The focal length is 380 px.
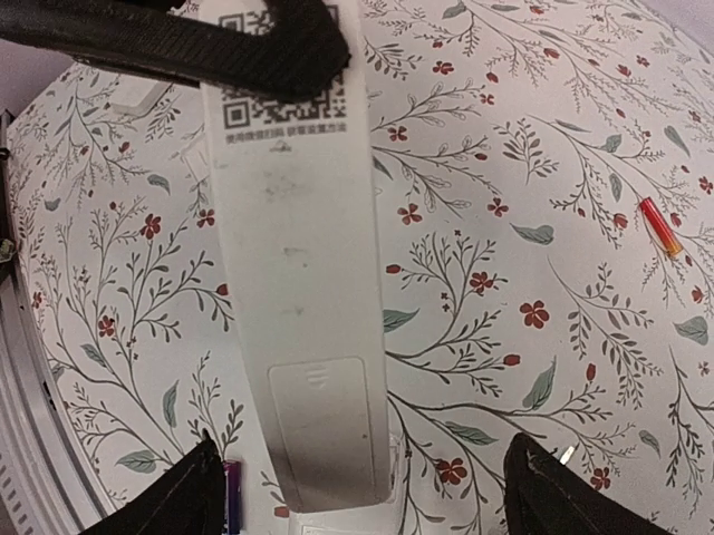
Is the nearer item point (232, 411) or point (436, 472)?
point (436, 472)

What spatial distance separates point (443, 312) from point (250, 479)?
0.140 meters

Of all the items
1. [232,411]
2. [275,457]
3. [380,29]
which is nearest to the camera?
[275,457]

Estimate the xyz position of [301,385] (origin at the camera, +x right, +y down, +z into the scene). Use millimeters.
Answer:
(-14, 30, 91)

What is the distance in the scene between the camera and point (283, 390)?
91 mm

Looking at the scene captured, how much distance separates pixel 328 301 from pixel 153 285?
19.0 centimetres

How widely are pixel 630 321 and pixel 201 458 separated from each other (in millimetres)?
228

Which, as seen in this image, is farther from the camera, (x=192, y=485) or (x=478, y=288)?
(x=478, y=288)

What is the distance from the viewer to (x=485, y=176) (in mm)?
228

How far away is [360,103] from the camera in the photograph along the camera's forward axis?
0.073 meters

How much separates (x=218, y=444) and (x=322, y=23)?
0.205m

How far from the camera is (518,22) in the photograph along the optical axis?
283 mm

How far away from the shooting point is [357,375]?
92 mm

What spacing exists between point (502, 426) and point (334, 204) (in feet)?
0.523

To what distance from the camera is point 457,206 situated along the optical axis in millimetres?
223

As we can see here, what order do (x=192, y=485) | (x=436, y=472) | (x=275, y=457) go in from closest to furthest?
(x=192, y=485) → (x=275, y=457) → (x=436, y=472)

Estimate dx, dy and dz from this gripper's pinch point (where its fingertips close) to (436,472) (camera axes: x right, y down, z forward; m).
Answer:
(0.038, 0.053, 0.079)

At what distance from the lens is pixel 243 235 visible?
78mm

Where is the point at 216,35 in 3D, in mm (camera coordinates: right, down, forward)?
(-26, -43, 58)

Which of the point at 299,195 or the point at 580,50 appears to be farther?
the point at 580,50

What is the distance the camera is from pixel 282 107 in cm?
7.1

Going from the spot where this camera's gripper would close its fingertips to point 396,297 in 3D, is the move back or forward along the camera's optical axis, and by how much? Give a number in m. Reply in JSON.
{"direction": "forward", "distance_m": 0.114}

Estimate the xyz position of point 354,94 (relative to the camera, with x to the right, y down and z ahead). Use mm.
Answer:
(-1, -35, 72)

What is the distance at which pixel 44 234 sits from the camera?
10.05 inches

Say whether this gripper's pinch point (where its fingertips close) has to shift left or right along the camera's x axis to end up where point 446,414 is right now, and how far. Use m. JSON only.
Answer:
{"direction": "right", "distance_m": 0.044}

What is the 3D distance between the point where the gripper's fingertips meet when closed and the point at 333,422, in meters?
0.014

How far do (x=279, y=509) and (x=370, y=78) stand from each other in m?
0.294
